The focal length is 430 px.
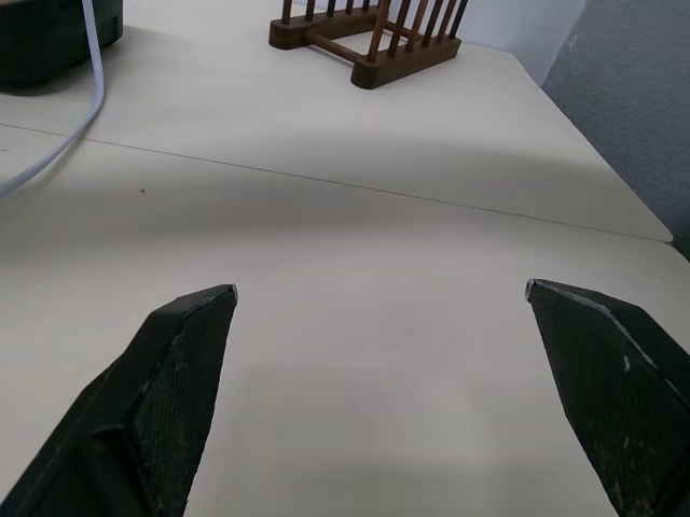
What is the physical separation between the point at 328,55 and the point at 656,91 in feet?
1.249

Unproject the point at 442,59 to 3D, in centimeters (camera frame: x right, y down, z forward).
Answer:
(12.0, -23.2, 49.4)

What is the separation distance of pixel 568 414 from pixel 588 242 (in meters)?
0.221

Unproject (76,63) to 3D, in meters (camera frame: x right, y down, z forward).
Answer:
(-0.186, -0.138, 0.296)

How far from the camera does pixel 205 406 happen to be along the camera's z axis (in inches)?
3.18

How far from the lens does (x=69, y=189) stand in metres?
0.213

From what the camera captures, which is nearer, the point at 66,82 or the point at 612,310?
the point at 612,310

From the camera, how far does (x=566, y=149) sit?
0.389 meters

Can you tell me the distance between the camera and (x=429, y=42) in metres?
0.462

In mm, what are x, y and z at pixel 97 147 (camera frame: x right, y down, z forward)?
(-140, -64, 244)

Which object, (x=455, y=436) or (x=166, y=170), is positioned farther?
(x=166, y=170)

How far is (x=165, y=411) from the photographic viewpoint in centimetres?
6.5

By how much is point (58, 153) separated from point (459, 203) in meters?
0.238

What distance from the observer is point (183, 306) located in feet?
0.262

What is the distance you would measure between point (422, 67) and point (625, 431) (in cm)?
45.4

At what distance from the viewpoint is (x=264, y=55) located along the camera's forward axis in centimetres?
40.0

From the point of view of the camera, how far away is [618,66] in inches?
21.40

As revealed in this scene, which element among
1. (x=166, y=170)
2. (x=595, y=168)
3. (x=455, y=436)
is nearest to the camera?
(x=455, y=436)

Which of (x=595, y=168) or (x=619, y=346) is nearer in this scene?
(x=619, y=346)

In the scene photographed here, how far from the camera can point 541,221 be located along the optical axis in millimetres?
280

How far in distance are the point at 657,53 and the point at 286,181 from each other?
0.506 metres

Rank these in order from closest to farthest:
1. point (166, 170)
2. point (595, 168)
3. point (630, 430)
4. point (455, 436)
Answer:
point (630, 430)
point (455, 436)
point (166, 170)
point (595, 168)

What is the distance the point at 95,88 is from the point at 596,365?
1.084ft
